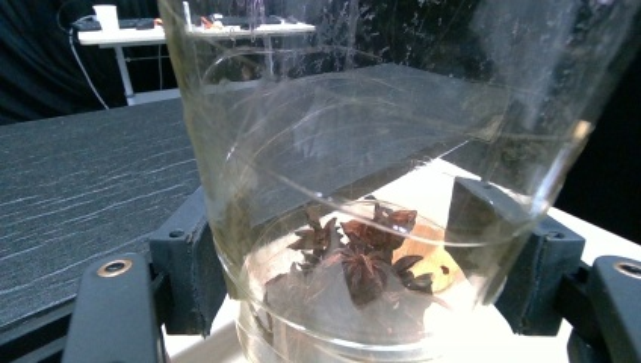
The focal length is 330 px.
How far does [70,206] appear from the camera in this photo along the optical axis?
0.152 metres

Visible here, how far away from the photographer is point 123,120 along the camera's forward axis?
0.804ft

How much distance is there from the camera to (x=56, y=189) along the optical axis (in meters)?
0.163

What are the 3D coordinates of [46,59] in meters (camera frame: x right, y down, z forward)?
(-1.376, -0.610, 1.630)

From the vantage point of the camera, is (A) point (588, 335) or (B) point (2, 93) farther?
(B) point (2, 93)

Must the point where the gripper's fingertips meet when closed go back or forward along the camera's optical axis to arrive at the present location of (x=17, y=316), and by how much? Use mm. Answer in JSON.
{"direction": "back", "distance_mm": 20}

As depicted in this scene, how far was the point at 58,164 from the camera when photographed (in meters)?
0.185

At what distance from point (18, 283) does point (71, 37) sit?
1966mm

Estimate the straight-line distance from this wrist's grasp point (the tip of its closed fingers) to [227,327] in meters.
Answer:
0.070

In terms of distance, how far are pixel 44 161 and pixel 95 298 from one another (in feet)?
0.604

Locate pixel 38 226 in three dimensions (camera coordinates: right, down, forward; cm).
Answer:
(-12.1, 1.9, 13.9)

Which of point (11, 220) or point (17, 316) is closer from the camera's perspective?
point (17, 316)

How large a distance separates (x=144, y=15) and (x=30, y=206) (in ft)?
5.926

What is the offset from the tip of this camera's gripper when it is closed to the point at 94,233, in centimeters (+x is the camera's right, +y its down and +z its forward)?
(-10.4, 1.4, 2.3)

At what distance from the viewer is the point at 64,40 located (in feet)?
5.294

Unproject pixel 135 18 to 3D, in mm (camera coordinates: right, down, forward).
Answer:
(-862, -756, 1511)

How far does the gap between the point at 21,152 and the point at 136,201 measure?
0.105 metres

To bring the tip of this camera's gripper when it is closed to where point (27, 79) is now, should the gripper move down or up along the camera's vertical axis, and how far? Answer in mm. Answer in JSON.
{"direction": "up", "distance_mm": 522}

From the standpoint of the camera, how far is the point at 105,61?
5.601ft

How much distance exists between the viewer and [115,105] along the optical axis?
185.8cm

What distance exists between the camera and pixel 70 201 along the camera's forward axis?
0.508ft

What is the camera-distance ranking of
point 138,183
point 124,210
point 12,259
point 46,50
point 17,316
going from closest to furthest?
point 17,316 < point 12,259 < point 124,210 < point 138,183 < point 46,50

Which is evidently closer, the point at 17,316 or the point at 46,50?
the point at 17,316

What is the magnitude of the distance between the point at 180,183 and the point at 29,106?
2140 mm

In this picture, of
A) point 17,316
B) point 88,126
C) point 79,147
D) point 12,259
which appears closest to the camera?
point 17,316

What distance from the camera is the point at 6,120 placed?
1.681 meters
